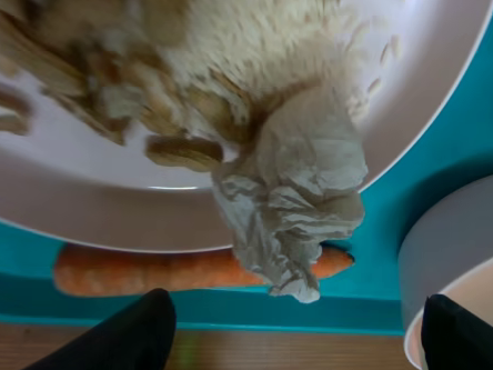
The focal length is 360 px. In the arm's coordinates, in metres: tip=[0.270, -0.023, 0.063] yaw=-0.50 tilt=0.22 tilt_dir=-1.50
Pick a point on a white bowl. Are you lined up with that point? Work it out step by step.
White bowl: pixel (68, 186)
Spot straight below the gripper: (290, 260)
Gap right in the image ≈ -0.078 m
Gap up in the image ≈ 0.002 m
Image right, in the arm's axes = (cos(yaw), sin(yaw)) = (cos(-0.50), sin(-0.50)) = (0.878, -0.479)
Image up, in the arm's axes = (-sin(yaw), cos(yaw)) = (0.479, 0.878)
Move = gap right × image right + gap up × image up = -0.078 × (0.878, -0.479) + 0.002 × (0.479, 0.878) = (-0.068, 0.039) m
Goal = tip + move = (0.270, -0.023) + (-0.068, 0.039) = (0.202, 0.016) m
Length of the move = √((-0.068)² + 0.039²) = 0.078 m
Lined up (within 0.02 m)? 0.078 ≥ 0.02, so no
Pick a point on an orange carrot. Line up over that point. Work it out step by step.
Orange carrot: pixel (97, 272)
Spot straight below the gripper: (290, 260)
Gap right in the image ≈ -0.071 m
Gap up in the image ≈ -0.028 m
Image right, in the arm's axes = (cos(yaw), sin(yaw)) = (cos(-0.50), sin(-0.50)) = (0.878, -0.479)
Image up, in the arm's axes = (-sin(yaw), cos(yaw)) = (0.479, 0.878)
Move = gap right × image right + gap up × image up = -0.071 × (0.878, -0.479) + (-0.028) × (0.479, 0.878) = (-0.076, 0.009) m
Goal = tip + move = (0.270, -0.023) + (-0.076, 0.009) = (0.194, -0.014) m
Length of the move = √((-0.076)² + 0.009²) = 0.077 m
Lined up to begin with (within 0.02 m)? 0.077 ≥ 0.02, so no
